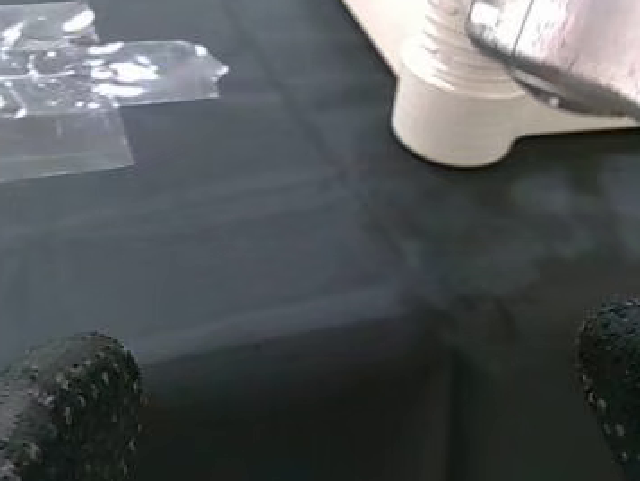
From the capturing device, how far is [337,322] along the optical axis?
258 millimetres

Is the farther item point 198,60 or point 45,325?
point 198,60

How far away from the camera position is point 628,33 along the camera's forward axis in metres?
0.17

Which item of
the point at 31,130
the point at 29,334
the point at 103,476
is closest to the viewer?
the point at 103,476

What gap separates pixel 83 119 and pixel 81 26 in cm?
8.6

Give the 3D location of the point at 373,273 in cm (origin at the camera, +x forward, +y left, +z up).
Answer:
(27.6, -2.0, -1.3)

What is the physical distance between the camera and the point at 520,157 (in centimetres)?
34.4

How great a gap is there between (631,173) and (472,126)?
0.08 meters

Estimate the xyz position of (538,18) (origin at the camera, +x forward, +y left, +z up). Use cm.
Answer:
(17.7, -5.2, 5.3)

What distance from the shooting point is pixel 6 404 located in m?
0.07

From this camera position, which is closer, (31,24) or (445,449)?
(445,449)

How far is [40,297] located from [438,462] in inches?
6.39

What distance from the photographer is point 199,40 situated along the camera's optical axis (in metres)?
0.39

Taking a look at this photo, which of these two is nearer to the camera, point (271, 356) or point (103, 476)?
point (103, 476)

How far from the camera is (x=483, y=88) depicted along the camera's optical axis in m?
0.31

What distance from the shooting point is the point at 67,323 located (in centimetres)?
24.2

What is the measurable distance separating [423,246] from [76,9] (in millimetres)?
242

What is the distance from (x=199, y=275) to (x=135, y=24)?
0.19 meters

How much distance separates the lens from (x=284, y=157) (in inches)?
12.80

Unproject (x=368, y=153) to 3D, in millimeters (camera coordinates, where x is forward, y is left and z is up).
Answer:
(333, -22, 39)

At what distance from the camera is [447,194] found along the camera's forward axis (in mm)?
316

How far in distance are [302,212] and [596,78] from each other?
0.15 metres

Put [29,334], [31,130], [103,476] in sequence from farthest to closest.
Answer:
[31,130]
[29,334]
[103,476]
